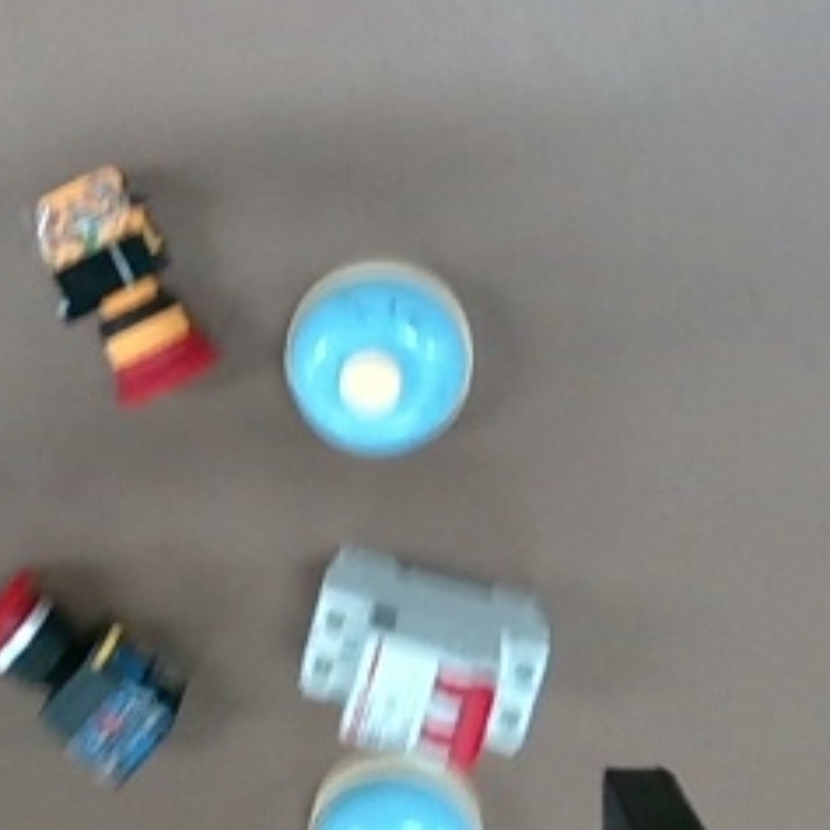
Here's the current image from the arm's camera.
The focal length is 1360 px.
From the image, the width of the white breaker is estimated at 7.6 cm.
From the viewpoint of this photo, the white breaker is 42.5 cm away.
